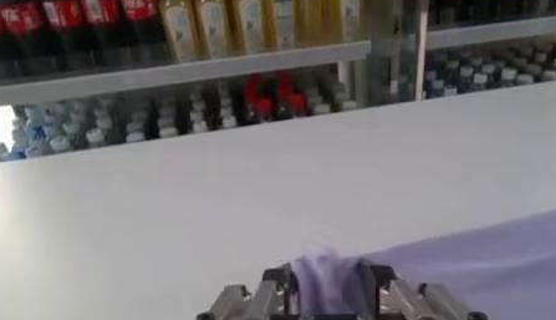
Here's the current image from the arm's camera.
How far into the scene is the point at <64, 232>, counting from the camera?
Options: 0.148 metres | 0.037 metres | 0.298 metres | 0.074 metres
0.298 metres
Could you estimate how far the point at <213, 55> is from the camera?
Options: 0.904 metres | 1.922 metres
0.904 metres
Next: the point at <542, 20> or the point at <411, 257>, which is closer to the camera?
Options: the point at <411, 257> | the point at <542, 20>
the point at <411, 257>
Distance, the point at <64, 232> to the point at <542, 20>?
Options: 0.729 metres | 1.115 metres
1.115 metres
Distance of the point at <468, 115> from the lens?
Options: 1.392 metres | 0.747 metres | 0.400 metres | 0.215 metres
0.400 metres
If I'm looking through this camera, how far away is the point at <168, 60>?
Options: 0.896 metres | 0.369 metres | 0.575 metres
0.896 metres
dist the point at <468, 115> to the point at <168, 60>?
Options: 0.171 metres | 0.671 metres | 0.338 metres | 0.086 metres
0.671 metres
